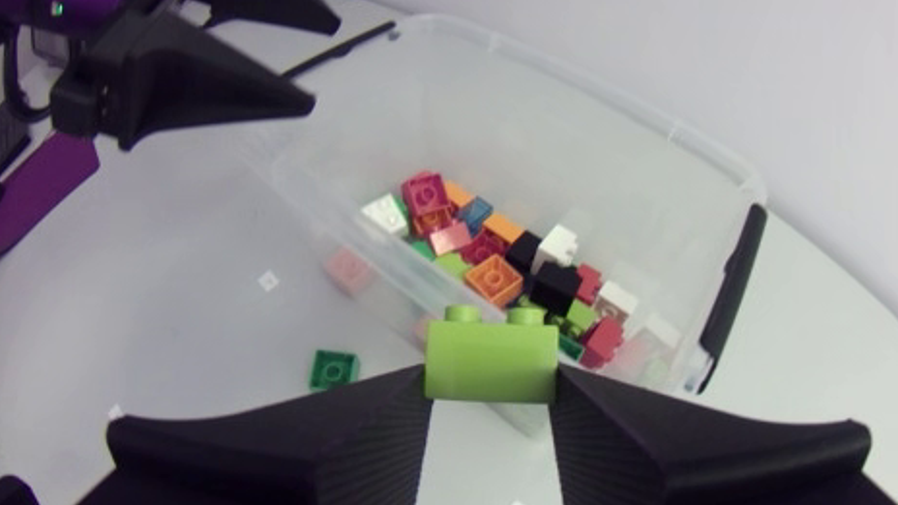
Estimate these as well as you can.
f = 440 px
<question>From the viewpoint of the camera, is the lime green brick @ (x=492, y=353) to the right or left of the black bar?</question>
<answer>Left</answer>
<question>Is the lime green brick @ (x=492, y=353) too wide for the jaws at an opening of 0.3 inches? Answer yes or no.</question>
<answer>Yes</answer>
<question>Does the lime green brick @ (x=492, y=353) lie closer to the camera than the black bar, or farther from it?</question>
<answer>Closer</answer>
